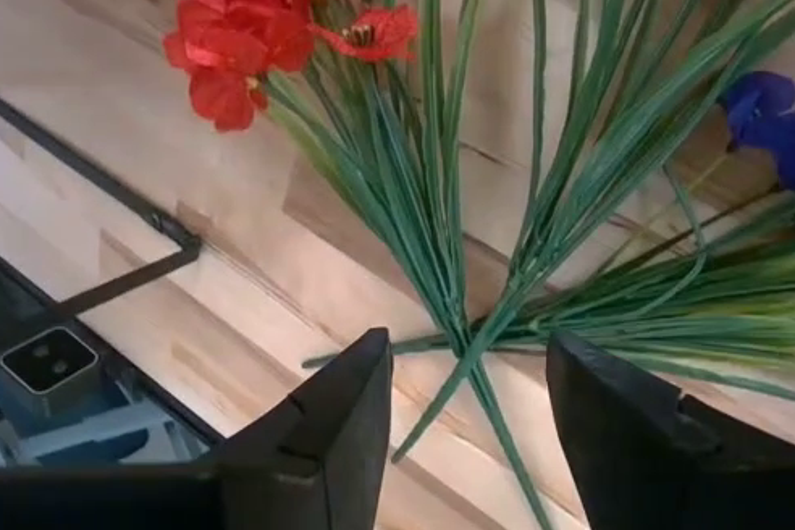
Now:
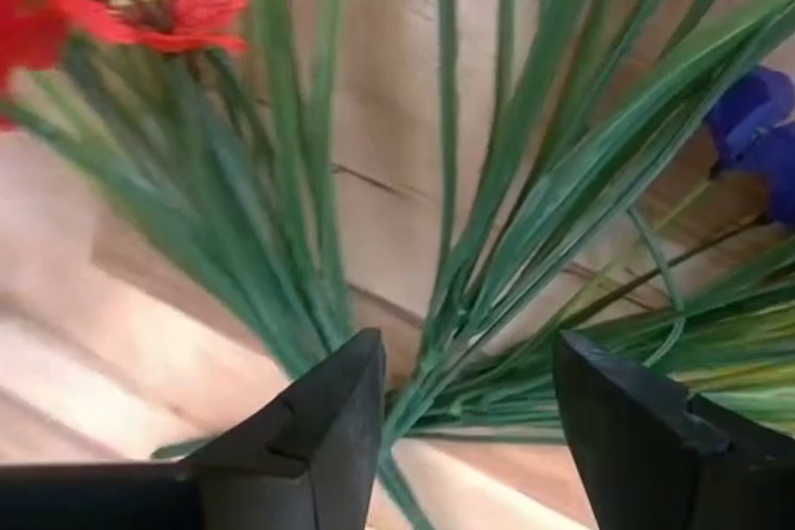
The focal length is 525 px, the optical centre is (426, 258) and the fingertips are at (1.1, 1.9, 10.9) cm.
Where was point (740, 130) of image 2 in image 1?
[736, 115]
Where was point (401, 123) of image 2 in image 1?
[507, 113]
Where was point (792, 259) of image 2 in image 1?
[786, 216]
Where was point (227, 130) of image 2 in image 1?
[392, 114]
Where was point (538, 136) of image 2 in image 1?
[600, 124]
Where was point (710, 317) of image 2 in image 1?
[724, 260]
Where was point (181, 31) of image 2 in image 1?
[376, 49]
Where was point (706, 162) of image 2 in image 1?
[724, 141]
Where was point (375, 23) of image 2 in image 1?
[494, 44]
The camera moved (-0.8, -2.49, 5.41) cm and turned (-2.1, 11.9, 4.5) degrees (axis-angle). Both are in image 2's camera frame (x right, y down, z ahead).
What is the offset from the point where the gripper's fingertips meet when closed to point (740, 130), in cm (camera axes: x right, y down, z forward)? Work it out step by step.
Same point in image 1: (736, 115)
Lens distortion: small
Without the rotation = (736, 115) rotated by (2.1, -11.9, -4.5) degrees = (594, 90)
Disparity in x = 594 − 740 = -146 px
Pixels from centre = 594 − 426 = 168 px
Depth = (focal length × move right − pixels from centre × move ahead) ÷ disparity = (525 × (-0.8) − 168 × 5.41) ÷ (-146) = (-420 − 908.88) ÷ (-146) = -1328.88 ÷ (-146) = 9.1 cm
Right of the camera = (x − centre x) × depth ÷ focal length = (740 − 426) × 9.1 ÷ 525 = 5.4 cm
Down from the camera = (y − centre y) × depth ÷ focal length = (130 − 258) × 9.1 ÷ 525 = -2.2 cm
From the fingertips = (right, down, depth) − fingertips = (5.4, -2.2, 9.1) − (1.1, 1.9, 10.9) = (4.3, -4.1, -1.8) cm
Between the fingers? no
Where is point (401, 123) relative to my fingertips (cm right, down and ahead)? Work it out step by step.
Same point in image 1: (507, 113)
Lens distortion: small
Without the rotation = (507, 113) rotated by (2.1, -11.9, -4.5) degrees = (385, 92)
Disparity in y = 92 − 123 = -31 px
Pixels from centre = 92 − 258 = -166 px
Depth = (focal length × move down − pixels from centre × move ahead) ÷ disparity = (525 × (-2.49) − (-166) × 5.41) ÷ (-31) = (-1307.25 − (-898.06)) ÷ (-31) = -409.19 ÷ (-31) = 13.2 cm
Right of the camera = (x − centre x) × depth ÷ focal length = (401 − 426) × 13.2 ÷ 525 = -0.6 cm
Down from the camera = (y − centre y) × depth ÷ focal length = (123 − 258) × 13.2 ÷ 525 = -3.4 cm
From the fingertips = (right, down, depth) − fingertips = (-0.6, -3.4, 13.2) − (1.1, 1.9, 10.9) = (-1.7, -5.3, 2.3) cm
Between the fingers? no
